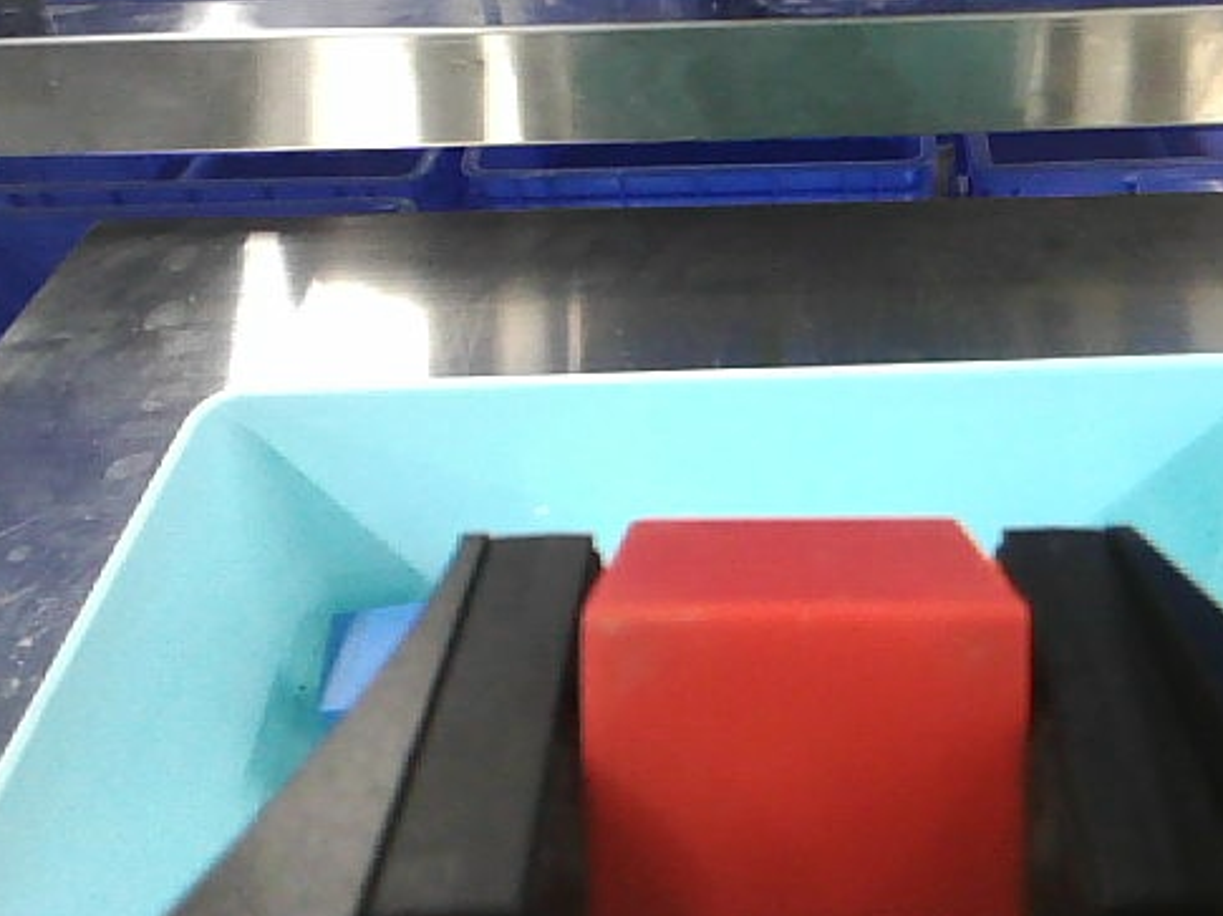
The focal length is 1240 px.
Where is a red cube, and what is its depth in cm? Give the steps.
Pixel: (805, 685)
Edge pixels: (583, 721), (1027, 721)
Size in the image = 1027 - 583 = 444 px
Physical size: about 3.2 cm
Depth = focal length * physical size / size in the image = 1240 * 3.2 / 444 = 8.9 cm
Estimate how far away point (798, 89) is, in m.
0.56
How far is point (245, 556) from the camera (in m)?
0.37
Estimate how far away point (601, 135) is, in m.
0.58
